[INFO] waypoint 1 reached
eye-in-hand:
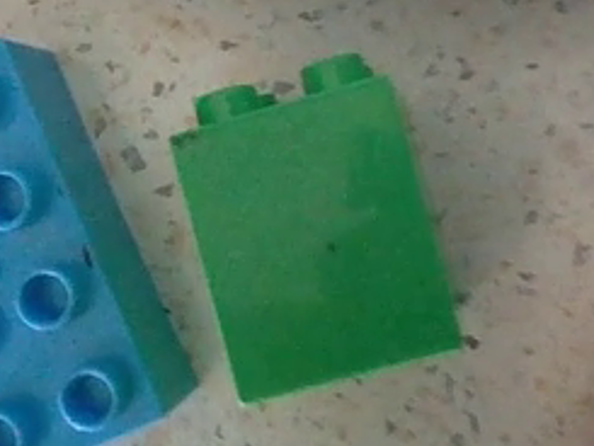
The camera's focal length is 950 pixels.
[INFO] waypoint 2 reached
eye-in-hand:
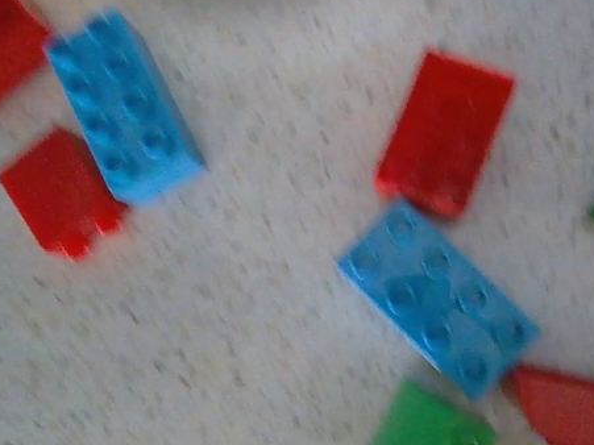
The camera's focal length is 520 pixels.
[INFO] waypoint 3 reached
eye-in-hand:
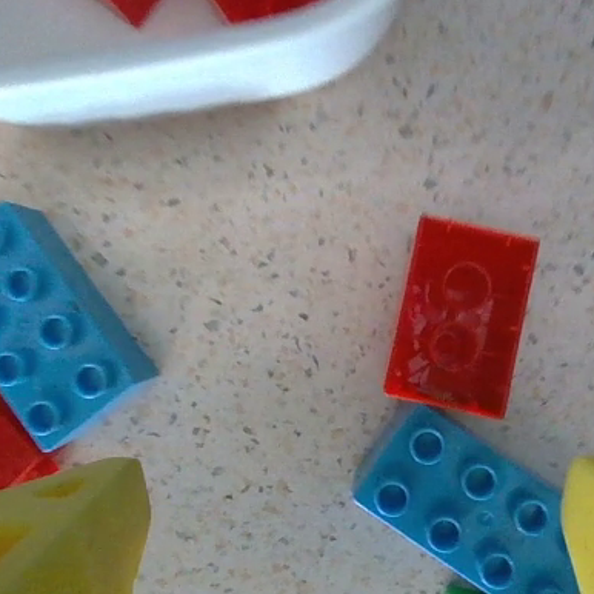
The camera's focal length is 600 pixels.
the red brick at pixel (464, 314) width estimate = 3.2 centimeters
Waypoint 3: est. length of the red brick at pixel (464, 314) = 4.7 centimeters
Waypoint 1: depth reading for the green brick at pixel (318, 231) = 12.8 centimeters
